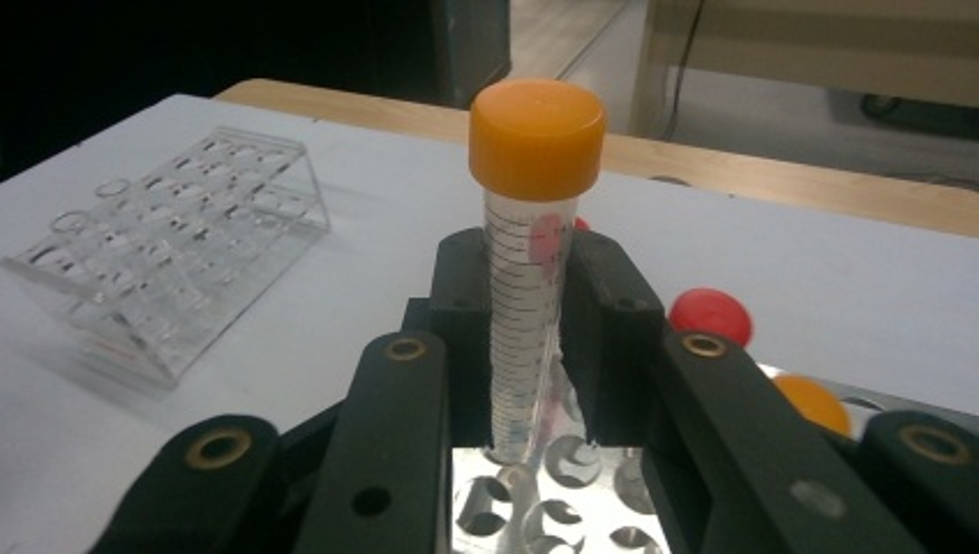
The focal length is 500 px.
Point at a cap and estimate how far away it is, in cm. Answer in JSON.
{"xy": [539, 116], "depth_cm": 6.6}
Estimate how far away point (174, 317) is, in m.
0.277
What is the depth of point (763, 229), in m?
0.358
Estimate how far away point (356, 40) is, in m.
1.485
